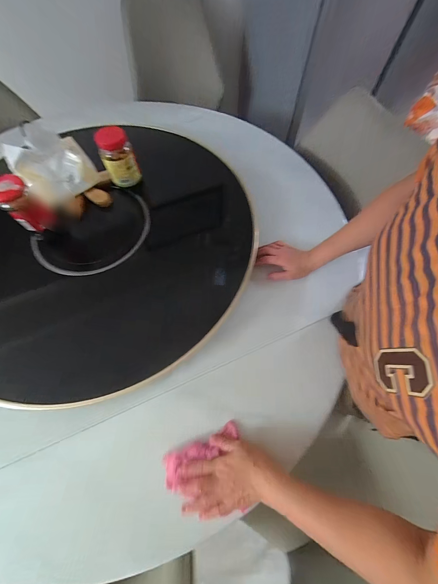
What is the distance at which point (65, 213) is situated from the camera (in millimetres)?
551

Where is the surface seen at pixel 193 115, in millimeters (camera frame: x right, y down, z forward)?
(-103, -707, 938)

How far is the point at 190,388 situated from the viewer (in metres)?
0.480

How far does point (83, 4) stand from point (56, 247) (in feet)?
2.638

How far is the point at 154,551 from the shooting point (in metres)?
0.385

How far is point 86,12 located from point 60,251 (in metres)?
0.840

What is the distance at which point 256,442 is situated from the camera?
438 millimetres

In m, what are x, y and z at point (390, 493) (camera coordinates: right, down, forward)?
(0.489, 0.573, 0.663)

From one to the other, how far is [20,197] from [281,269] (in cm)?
55.5

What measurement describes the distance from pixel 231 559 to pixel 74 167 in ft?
4.885

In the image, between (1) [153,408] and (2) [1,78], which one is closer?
(1) [153,408]

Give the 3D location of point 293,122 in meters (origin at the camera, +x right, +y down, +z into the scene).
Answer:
(0.449, -1.021, 1.410)

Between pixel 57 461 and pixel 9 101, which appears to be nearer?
pixel 57 461

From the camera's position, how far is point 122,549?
38.3 cm

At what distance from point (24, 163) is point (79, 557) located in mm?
745

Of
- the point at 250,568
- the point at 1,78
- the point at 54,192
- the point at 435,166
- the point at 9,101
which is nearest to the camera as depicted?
the point at 435,166

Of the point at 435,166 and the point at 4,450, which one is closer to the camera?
the point at 435,166

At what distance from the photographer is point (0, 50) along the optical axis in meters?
0.951

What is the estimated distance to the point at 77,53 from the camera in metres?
0.928

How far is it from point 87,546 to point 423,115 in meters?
2.606

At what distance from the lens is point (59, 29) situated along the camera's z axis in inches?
32.48

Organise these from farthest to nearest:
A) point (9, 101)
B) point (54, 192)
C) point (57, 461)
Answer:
point (9, 101)
point (54, 192)
point (57, 461)

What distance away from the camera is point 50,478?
42.3cm
